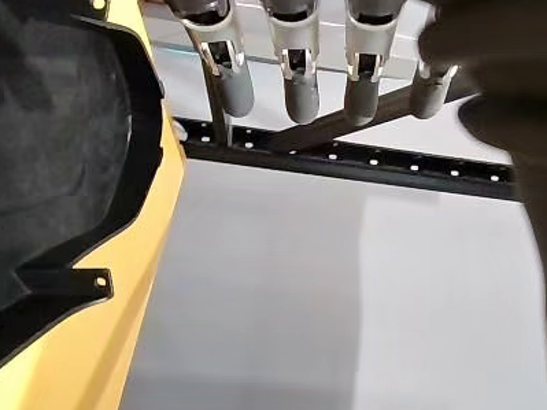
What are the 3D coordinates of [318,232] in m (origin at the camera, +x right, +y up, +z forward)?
(0.093, -0.056, 0.811)

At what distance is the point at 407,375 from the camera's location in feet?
2.34

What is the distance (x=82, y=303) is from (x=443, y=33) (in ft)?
0.69

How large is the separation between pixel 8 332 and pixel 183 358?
0.56 m

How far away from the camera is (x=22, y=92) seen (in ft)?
0.67

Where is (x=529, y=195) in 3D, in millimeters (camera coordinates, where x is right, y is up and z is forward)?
(37, 1, 56)

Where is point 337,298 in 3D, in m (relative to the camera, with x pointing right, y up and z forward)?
(0.123, -0.175, 0.761)

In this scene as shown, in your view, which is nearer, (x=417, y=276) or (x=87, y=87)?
(x=87, y=87)

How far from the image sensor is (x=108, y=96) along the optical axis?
0.28 meters

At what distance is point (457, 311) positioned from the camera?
0.75 meters

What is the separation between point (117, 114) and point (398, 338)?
63.3cm

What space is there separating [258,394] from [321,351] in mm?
124

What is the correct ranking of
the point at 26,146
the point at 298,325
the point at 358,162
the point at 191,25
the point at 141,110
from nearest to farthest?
the point at 191,25
the point at 26,146
the point at 141,110
the point at 358,162
the point at 298,325

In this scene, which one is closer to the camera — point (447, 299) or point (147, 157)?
point (147, 157)

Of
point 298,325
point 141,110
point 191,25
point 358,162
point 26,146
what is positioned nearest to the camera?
point 191,25

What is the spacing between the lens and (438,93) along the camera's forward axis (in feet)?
0.46

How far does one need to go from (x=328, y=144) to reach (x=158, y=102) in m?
0.33

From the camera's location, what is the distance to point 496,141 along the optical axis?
0.187 feet

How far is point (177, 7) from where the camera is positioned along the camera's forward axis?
101 mm

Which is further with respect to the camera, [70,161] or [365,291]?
[365,291]

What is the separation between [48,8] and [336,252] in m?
0.66

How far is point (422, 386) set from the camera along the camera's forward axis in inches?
27.79

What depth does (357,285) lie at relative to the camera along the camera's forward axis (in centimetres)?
77.1
